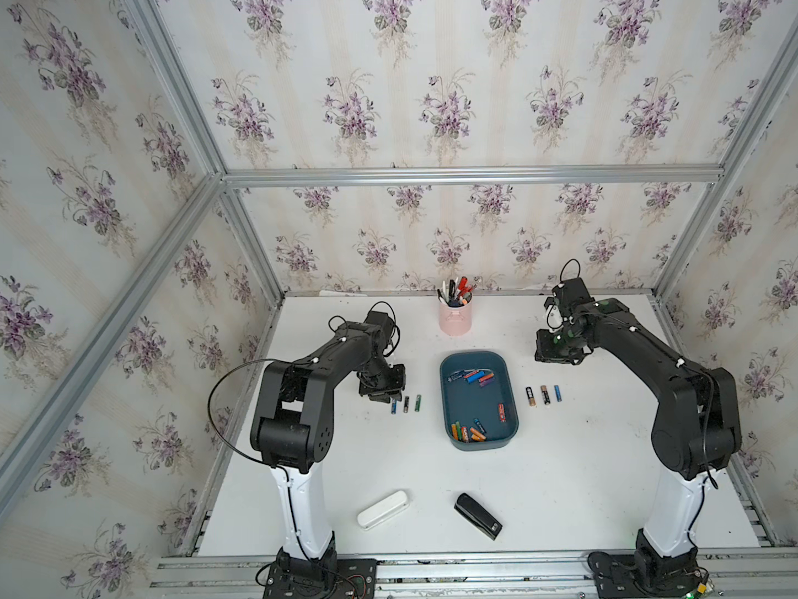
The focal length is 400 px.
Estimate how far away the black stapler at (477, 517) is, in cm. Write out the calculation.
Edge pixels: (456, 499), (498, 535)
Real size ≈ 10.5 cm
Apparent size = √((498 - 456)² + (535 - 499)²) = 55 px
Depth = focal length · real size / apparent size = 400 · 10.5 / 55 = 76.4 cm
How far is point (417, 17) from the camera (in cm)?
75.4
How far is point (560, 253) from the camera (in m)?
1.182
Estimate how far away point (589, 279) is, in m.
1.255
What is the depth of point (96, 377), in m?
0.602
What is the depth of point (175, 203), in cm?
83.6
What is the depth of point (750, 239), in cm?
93.3
